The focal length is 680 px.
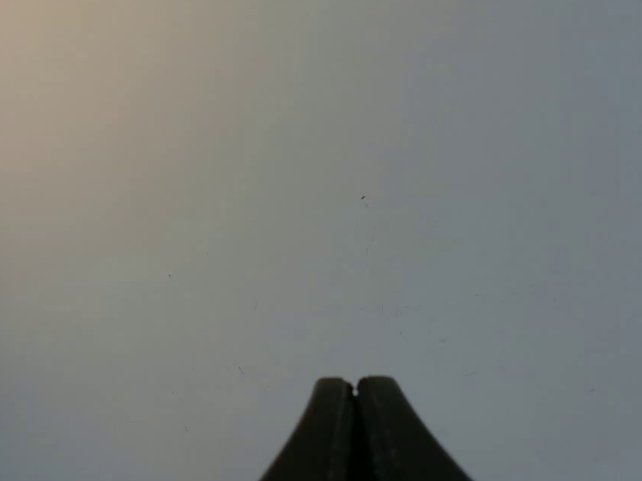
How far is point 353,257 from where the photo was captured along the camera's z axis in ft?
2.322

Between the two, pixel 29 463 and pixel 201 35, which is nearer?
pixel 201 35

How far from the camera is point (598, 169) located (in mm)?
597

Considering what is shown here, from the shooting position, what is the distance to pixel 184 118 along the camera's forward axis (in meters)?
0.754

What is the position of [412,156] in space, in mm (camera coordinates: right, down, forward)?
(88, -81, 660)

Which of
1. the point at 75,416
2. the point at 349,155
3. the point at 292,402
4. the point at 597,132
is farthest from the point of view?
the point at 75,416

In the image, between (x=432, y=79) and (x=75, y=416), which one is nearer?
(x=432, y=79)

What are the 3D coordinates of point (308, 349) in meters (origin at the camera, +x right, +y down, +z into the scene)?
(-0.014, 0.121, 0.756)

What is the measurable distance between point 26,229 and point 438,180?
541 millimetres

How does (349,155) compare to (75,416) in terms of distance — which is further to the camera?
(75,416)

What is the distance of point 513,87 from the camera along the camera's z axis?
2.002ft

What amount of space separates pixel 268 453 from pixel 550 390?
0.338m

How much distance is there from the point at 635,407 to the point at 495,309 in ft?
0.500

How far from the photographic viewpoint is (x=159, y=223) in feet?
2.615

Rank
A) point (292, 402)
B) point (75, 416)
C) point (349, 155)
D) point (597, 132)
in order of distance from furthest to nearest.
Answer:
point (75, 416) → point (292, 402) → point (349, 155) → point (597, 132)

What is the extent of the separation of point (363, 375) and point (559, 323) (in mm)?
213

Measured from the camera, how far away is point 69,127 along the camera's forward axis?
2.691ft

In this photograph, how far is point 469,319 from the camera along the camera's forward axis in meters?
0.673

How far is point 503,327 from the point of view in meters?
0.661

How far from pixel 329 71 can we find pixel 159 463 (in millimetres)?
541

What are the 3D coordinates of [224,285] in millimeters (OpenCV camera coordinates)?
(-110, 51, 781)

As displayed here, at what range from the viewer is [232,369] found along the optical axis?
0.804m

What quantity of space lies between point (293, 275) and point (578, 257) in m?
0.291
